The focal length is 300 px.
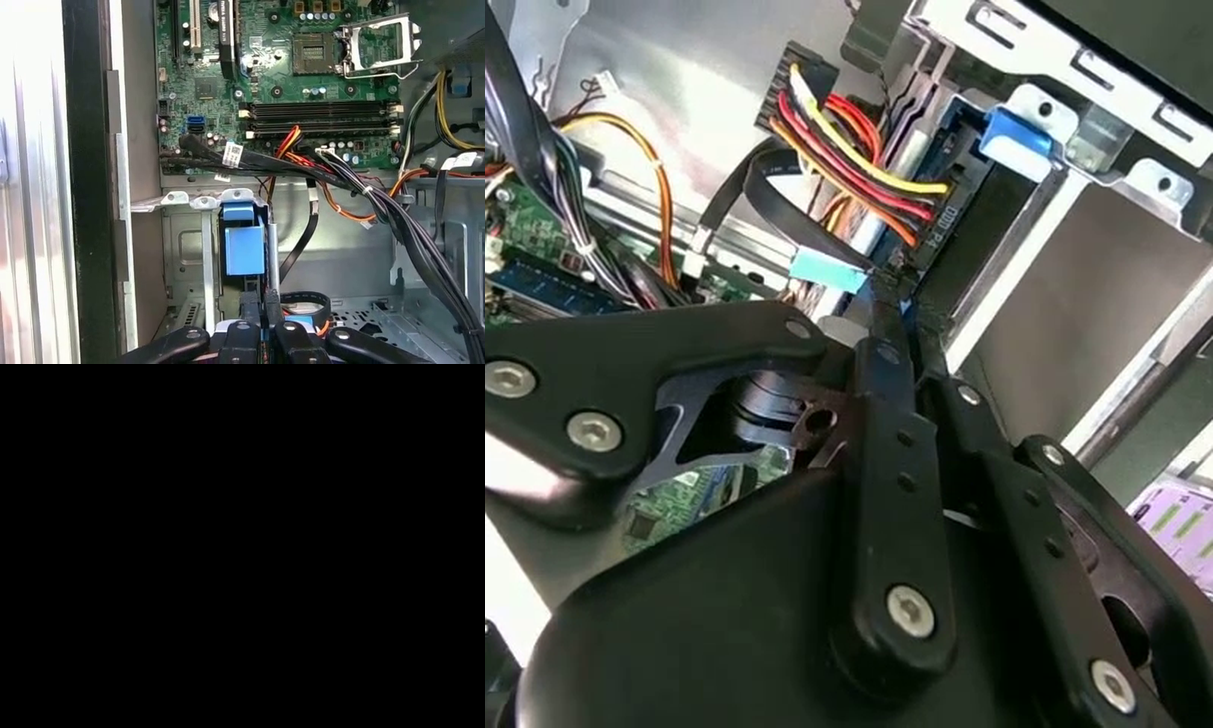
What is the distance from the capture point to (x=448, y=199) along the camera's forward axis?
0.24m

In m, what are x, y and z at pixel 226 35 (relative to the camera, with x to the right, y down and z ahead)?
(-0.011, -0.116, 0.233)

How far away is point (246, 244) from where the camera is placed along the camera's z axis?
166 mm

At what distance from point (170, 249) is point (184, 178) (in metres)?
0.08

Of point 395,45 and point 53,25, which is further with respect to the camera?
point 53,25

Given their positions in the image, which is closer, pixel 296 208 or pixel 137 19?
pixel 137 19

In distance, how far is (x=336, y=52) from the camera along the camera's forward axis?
301 millimetres

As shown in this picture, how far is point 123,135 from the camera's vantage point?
0.15 m

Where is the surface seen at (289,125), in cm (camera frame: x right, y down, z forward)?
(4.8, -5.9, 29.6)

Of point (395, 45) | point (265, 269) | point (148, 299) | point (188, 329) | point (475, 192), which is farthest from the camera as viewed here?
point (395, 45)

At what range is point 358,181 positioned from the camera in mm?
242

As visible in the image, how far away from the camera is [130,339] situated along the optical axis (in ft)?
0.51

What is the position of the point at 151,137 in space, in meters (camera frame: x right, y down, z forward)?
(-0.083, -0.044, 0.279)

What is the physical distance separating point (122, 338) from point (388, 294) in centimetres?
28.5

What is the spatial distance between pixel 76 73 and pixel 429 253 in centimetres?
25.3

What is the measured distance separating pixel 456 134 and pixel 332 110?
5.55 inches

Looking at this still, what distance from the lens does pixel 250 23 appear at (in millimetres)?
301

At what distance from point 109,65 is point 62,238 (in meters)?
0.24

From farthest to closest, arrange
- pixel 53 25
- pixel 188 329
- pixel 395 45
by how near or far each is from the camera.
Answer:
1. pixel 53 25
2. pixel 395 45
3. pixel 188 329

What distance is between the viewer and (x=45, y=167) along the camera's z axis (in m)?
0.32

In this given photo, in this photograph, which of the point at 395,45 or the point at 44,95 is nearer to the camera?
the point at 395,45

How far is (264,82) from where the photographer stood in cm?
30.2

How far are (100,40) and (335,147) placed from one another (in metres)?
0.23
